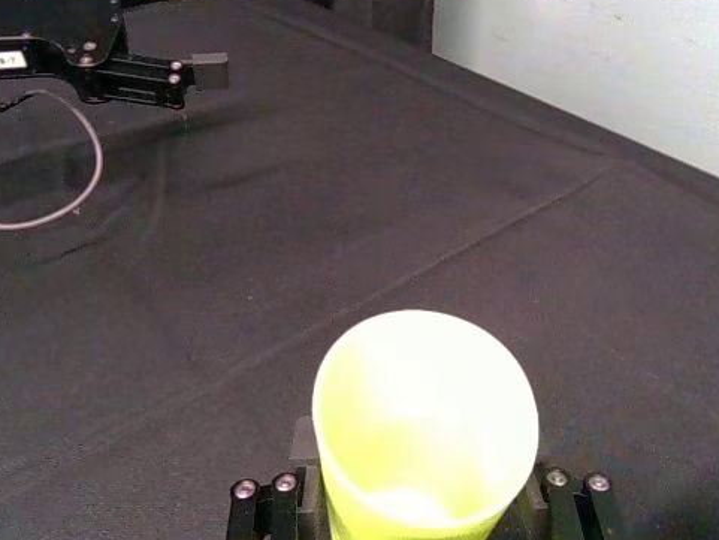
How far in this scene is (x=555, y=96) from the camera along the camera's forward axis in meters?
0.799

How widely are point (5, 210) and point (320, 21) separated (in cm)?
41.1

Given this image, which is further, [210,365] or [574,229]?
[574,229]

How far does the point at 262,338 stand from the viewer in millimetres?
293

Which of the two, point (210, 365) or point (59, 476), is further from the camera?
point (210, 365)

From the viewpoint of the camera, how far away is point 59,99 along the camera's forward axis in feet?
1.669

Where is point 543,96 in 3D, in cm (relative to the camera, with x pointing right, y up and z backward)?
(26.1, 24.6, -81.7)

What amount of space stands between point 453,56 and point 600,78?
0.931 feet

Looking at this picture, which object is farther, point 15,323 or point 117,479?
point 15,323

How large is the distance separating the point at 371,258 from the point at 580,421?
14.3 cm

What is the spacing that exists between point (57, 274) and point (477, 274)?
0.773 ft

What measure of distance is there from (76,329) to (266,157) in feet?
0.606

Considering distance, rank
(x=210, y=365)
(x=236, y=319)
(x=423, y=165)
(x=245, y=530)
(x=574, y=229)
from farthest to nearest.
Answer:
(x=423, y=165)
(x=574, y=229)
(x=236, y=319)
(x=210, y=365)
(x=245, y=530)

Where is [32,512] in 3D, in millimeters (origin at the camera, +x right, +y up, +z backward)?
(-124, -92, -229)

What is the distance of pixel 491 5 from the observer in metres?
0.832

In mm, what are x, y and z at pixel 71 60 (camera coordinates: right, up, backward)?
(-142, 103, -289)

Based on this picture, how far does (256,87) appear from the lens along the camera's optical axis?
1.729 ft

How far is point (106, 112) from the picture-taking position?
0.497 m

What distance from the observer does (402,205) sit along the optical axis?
375 millimetres

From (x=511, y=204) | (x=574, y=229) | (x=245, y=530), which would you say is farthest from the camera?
(x=511, y=204)

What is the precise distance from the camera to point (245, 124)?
47.0 centimetres

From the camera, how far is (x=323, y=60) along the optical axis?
0.570m

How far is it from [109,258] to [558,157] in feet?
0.996
